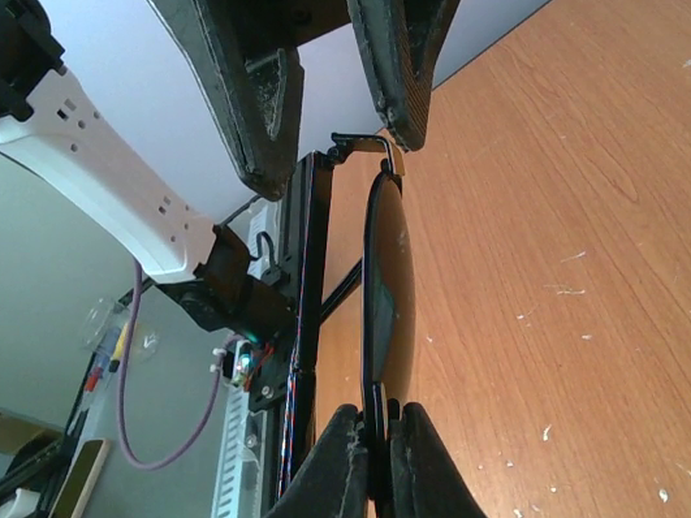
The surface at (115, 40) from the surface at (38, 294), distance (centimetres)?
61.5 centimetres
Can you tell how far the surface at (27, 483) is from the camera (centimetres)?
81.0 centimetres
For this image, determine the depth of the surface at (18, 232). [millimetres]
920 millimetres
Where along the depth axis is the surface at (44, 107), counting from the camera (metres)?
0.347 metres
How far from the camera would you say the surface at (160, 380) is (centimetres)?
72.7 centimetres
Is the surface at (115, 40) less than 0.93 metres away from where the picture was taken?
Yes
